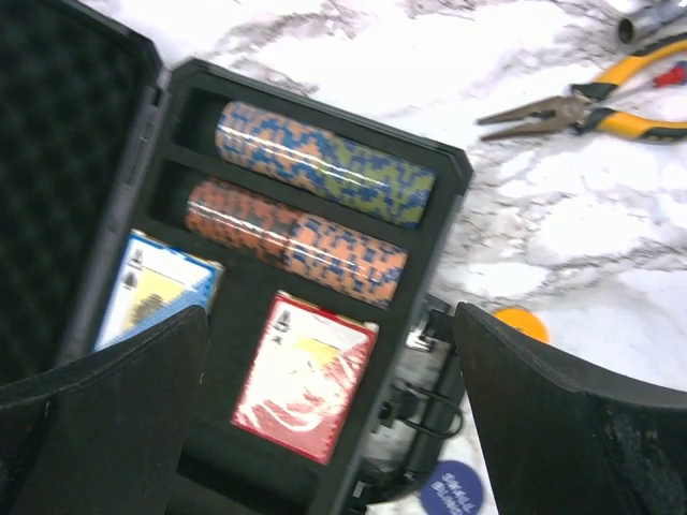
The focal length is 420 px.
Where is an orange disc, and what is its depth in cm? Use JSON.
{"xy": [523, 321], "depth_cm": 30.1}
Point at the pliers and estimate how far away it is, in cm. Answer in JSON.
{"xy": [578, 112], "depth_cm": 28.3}
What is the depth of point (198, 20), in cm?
32.9
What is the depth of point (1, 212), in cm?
27.0
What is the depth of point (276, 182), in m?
0.270
